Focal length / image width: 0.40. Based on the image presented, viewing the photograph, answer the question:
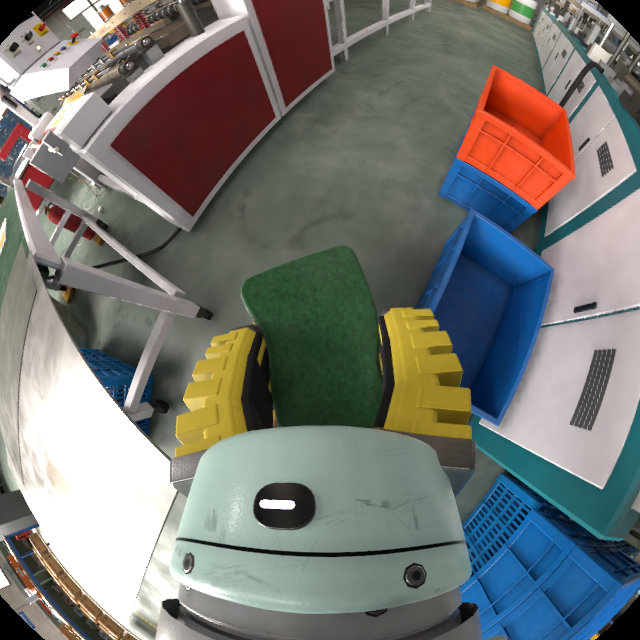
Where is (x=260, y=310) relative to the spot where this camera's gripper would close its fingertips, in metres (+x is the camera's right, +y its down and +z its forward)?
(-0.031, -0.021, 0.006)

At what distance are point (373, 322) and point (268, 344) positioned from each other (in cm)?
5.1

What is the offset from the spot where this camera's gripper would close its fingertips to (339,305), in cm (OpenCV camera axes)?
(0.8, -2.4, 0.6)

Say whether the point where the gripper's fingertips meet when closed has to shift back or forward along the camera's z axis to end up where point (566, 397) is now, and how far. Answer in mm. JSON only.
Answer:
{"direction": "forward", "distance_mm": 295}

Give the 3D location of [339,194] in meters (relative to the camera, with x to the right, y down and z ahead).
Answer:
(0.090, -0.581, 1.077)

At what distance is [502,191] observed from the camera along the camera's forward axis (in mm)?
749

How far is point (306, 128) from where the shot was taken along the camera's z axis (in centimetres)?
116.0

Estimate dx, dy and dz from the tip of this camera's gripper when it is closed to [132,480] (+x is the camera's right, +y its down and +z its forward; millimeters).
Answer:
(-191, 146, 54)

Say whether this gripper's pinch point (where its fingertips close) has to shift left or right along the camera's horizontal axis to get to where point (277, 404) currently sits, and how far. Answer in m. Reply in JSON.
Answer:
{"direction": "left", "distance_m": 0.021}

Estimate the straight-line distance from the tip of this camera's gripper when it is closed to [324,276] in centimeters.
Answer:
4.0

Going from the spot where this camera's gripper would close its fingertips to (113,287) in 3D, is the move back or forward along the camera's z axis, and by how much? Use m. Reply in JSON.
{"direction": "forward", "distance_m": 0.396}

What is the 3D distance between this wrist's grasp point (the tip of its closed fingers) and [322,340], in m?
0.007

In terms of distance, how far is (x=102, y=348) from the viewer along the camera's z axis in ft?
3.80

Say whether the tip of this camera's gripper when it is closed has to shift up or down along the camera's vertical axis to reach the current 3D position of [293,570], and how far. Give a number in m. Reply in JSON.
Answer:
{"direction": "down", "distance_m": 0.016}

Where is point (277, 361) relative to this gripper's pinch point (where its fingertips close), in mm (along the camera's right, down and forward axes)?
(-21, 3, 0)

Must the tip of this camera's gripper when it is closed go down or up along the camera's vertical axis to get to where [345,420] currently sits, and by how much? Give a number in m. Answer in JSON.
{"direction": "down", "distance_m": 0.030}

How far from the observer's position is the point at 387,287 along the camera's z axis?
100.0cm

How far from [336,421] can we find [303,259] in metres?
0.08

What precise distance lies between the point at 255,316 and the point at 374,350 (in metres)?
0.06

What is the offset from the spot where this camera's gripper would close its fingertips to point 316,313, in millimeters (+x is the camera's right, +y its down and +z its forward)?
(-3, -20, 6)
